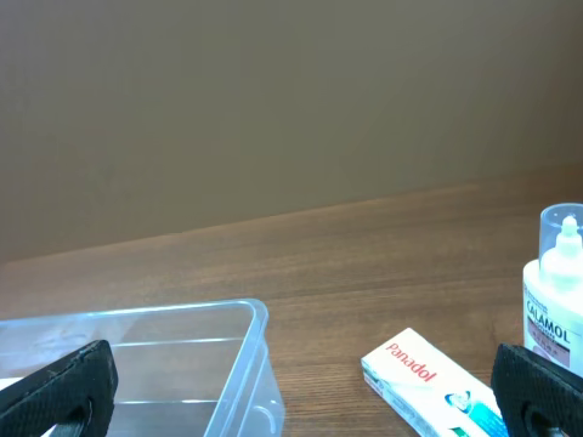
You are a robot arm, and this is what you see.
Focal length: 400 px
Query: distance from camera to the bottle? Report lengths in inches. Just the number.
Result: 8.3
Query: Does the end effector have to travel left to line up with the bottle? Yes or no?
Result: No
